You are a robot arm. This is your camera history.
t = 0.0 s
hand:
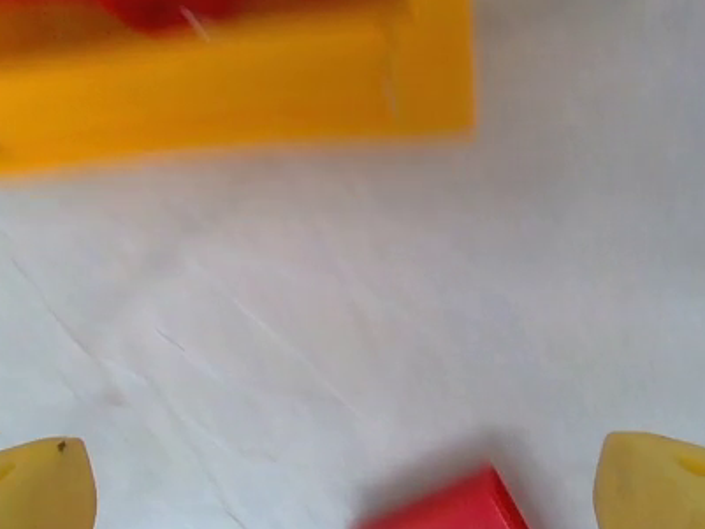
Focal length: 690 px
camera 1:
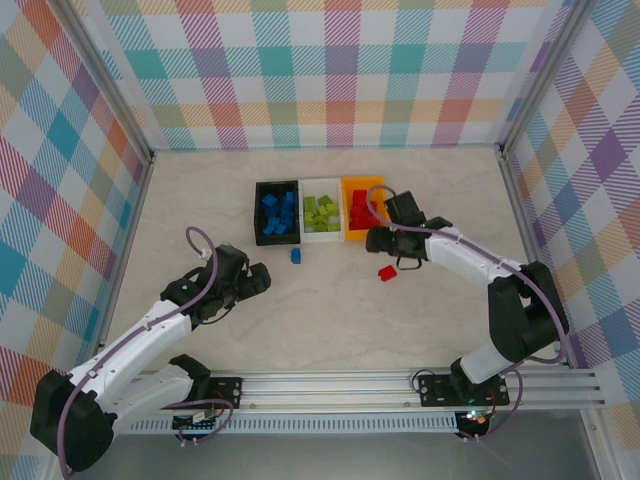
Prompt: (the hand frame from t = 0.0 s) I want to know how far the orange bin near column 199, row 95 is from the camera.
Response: 0.130 m

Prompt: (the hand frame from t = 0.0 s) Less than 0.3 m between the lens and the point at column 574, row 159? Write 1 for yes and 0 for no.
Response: 1

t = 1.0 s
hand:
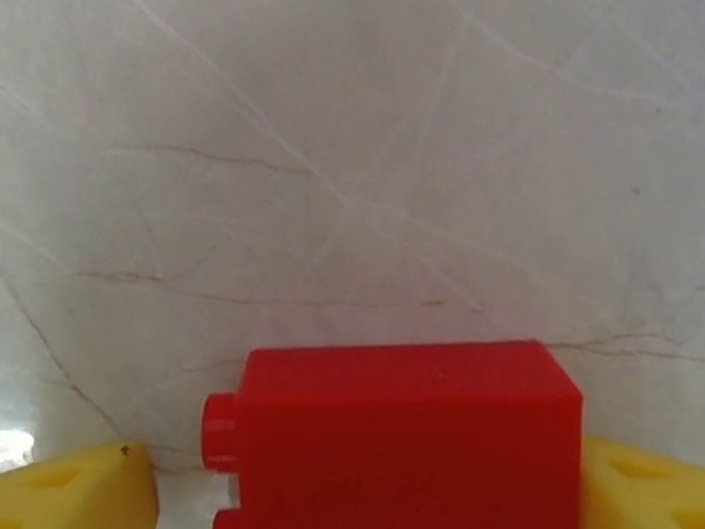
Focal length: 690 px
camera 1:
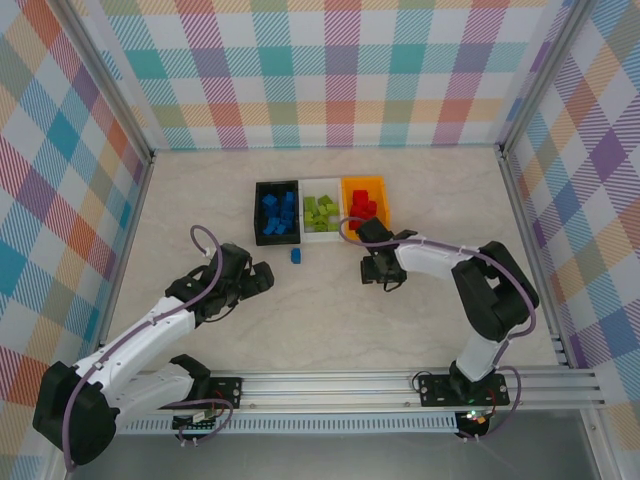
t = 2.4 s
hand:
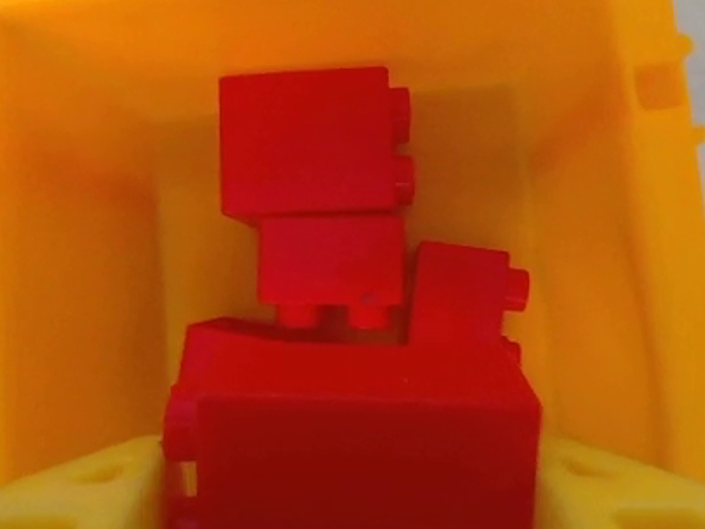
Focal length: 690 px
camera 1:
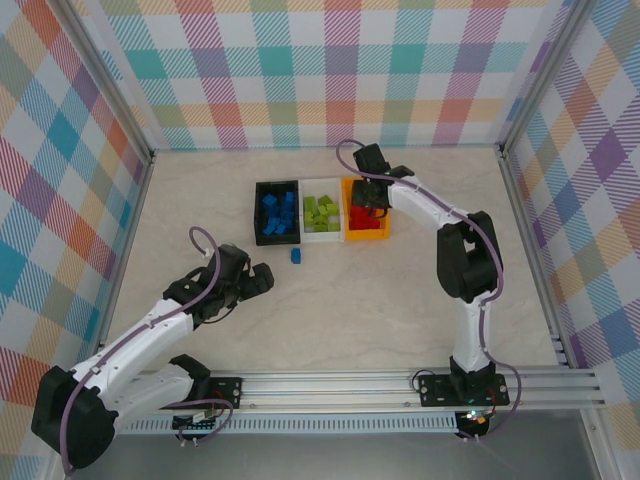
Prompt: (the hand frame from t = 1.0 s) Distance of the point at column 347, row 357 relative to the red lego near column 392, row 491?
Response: 0.018 m

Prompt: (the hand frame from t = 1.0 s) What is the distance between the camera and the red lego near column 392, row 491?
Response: 0.075 m

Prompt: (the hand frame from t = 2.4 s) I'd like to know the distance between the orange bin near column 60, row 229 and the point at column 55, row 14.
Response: 0.041 m

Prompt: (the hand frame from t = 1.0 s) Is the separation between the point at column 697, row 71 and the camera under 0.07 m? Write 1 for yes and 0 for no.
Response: 0

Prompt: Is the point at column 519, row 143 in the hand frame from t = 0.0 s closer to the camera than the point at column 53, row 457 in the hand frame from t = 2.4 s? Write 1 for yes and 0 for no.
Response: 0

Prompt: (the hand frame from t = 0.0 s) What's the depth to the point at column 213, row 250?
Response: 0.177 m

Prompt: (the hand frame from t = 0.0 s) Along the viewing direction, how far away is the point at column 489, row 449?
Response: 0.167 m

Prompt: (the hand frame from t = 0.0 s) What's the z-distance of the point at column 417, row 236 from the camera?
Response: 0.166 m

